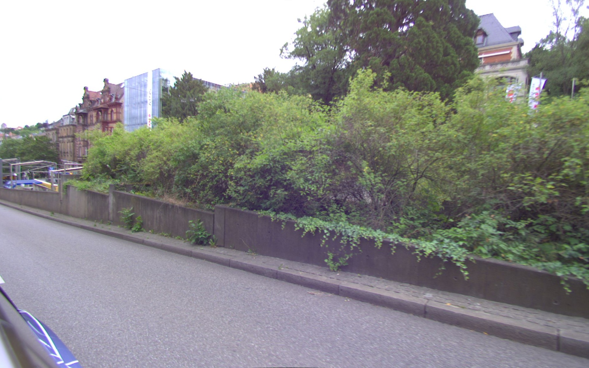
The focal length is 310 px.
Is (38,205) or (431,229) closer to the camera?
(431,229)

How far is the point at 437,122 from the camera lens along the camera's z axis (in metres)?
5.31

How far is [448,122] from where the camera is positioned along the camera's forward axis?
16.8ft

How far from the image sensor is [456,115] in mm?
5513

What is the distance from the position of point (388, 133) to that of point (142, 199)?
7218 millimetres

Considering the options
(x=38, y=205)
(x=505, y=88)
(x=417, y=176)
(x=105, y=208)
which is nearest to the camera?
(x=505, y=88)

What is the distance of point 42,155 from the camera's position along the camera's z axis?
79.5 m

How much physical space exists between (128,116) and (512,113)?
61065mm

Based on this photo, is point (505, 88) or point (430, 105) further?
point (430, 105)

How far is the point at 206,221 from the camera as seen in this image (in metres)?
6.87

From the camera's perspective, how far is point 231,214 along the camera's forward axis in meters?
6.33

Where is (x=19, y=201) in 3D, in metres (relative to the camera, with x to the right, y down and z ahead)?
(-19.50, 1.30, 22.03)

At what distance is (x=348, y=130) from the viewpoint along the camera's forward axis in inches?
204

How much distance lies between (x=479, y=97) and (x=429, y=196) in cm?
191

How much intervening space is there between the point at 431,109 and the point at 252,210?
3949mm

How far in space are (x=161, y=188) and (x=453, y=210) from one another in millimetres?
7856

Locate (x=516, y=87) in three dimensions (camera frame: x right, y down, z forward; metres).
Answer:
(3.66, -1.50, 4.94)

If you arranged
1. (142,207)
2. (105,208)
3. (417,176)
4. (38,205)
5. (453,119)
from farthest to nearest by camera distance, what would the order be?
(38,205)
(105,208)
(142,207)
(417,176)
(453,119)

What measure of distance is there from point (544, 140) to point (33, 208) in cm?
2420

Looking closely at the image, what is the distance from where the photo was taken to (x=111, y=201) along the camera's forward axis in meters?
10.7

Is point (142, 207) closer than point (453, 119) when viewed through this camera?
No

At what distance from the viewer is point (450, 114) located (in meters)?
5.66

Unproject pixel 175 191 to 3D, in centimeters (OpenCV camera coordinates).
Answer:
(-339, 24, 904)
